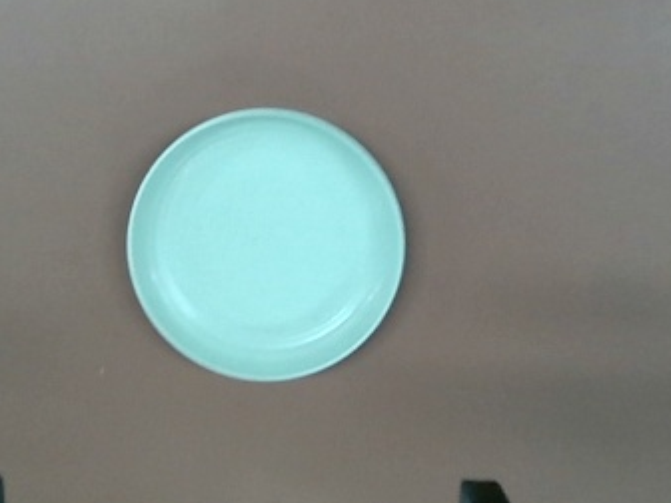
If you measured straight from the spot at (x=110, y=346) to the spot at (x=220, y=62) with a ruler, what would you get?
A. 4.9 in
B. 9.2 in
B. 9.2 in

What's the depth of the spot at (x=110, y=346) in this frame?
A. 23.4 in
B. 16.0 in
A. 23.4 in

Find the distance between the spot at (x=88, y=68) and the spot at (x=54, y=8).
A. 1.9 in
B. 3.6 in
A. 1.9 in

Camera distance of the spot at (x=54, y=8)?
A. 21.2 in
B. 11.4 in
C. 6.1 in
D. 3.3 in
A. 21.2 in

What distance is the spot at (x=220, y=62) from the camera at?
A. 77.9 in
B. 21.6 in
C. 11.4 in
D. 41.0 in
B. 21.6 in

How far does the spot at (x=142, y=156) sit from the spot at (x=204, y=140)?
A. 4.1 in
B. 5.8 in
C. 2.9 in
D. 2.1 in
D. 2.1 in

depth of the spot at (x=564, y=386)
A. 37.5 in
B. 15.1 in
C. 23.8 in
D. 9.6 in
C. 23.8 in

